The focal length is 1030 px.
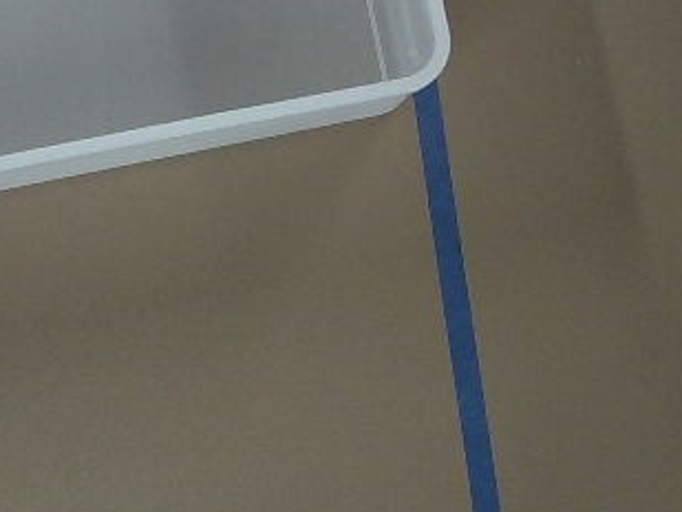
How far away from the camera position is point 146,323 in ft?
1.278

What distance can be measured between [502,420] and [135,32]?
0.661 ft

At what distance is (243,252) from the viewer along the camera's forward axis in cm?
38.9

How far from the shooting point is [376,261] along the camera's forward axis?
38.7 centimetres

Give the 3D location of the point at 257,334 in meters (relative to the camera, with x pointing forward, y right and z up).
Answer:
(0.388, -0.031, -0.029)

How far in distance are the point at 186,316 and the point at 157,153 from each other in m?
0.062

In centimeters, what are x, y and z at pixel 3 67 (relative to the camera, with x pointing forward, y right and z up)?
(39.1, -12.8, 7.2)

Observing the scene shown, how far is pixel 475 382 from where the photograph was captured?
1.266ft

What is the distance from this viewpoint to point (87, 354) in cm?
39.0

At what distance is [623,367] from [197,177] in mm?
175

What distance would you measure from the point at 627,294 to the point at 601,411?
4.4cm

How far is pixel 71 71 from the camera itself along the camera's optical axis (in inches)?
15.37

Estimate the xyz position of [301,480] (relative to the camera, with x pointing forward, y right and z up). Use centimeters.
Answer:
(38.8, -1.4, -8.2)

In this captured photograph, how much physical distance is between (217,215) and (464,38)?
116 mm

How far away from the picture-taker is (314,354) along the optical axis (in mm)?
388

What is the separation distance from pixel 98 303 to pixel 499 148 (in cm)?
16.1

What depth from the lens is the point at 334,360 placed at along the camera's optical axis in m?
0.387

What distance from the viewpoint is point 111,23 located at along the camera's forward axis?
0.390 meters
